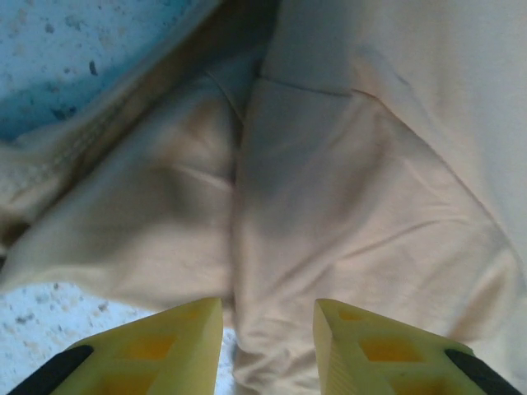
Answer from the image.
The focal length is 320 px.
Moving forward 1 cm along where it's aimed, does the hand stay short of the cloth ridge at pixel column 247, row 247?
yes
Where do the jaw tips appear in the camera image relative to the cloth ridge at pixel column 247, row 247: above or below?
below
